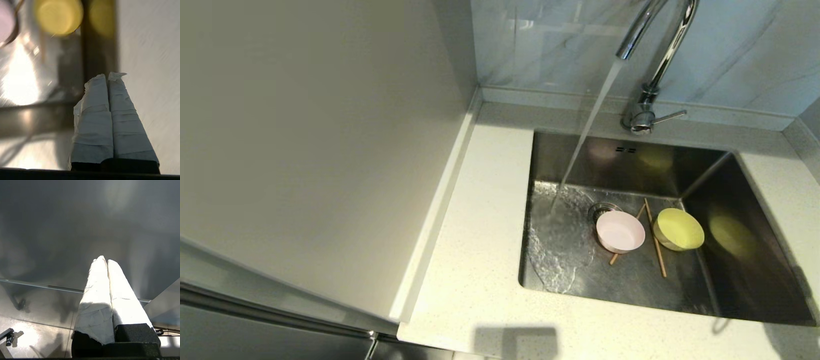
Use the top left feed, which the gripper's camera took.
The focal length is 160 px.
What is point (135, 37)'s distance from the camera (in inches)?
11.33

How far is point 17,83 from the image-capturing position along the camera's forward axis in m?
0.435

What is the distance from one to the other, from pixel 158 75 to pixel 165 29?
90mm

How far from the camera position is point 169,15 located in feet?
1.013

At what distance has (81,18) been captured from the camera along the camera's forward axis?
0.433 meters

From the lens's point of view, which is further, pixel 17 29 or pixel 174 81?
pixel 17 29

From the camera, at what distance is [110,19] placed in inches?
11.16

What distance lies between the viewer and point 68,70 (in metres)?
0.464

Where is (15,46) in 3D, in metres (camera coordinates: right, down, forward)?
(-0.199, -0.117, 0.428)

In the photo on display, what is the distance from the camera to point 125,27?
0.925 feet

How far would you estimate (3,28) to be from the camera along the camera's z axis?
40.0 cm

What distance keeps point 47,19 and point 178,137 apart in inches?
16.66

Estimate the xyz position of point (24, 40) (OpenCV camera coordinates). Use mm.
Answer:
(-178, -134, 433)

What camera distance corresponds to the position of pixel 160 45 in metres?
0.303

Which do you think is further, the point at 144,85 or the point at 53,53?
the point at 53,53

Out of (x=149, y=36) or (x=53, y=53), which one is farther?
(x=53, y=53)

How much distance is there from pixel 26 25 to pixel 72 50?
0.138 metres

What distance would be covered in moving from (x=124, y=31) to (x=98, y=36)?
7.7 cm

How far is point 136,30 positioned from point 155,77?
0.096 metres

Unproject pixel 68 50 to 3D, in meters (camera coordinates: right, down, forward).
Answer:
(-0.062, -0.114, 0.462)

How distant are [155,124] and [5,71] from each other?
0.387 meters
